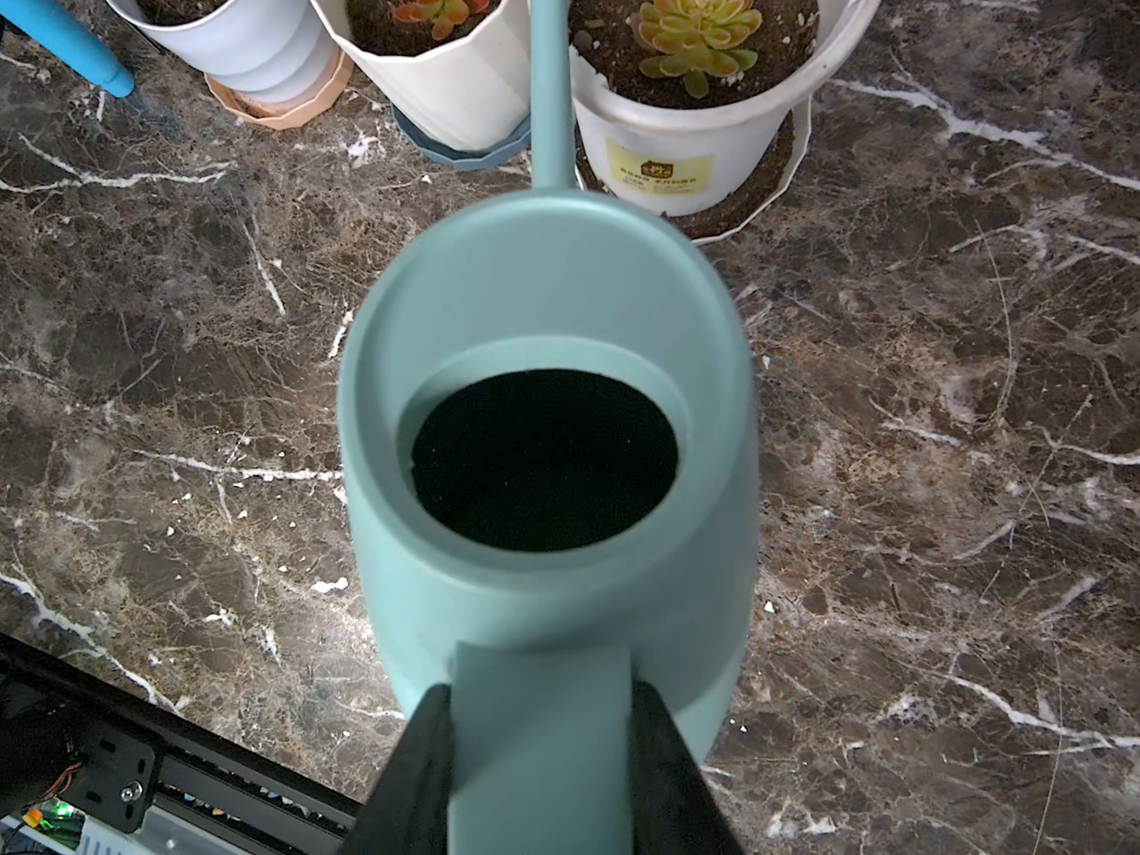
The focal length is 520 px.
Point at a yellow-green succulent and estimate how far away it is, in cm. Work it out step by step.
Location: (697, 27)
Edge pixels: (638, 40), (751, 7)
Size in the image = sqrt((751 - 638)^2 + (40 - 7)^2) = 118 px
True size: about 5.9 cm
Depth = focal length * true size / size in the image = 520 * 5.9 / 118 = 26.0 cm
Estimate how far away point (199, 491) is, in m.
0.431
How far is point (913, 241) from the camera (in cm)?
35.3
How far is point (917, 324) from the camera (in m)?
0.349
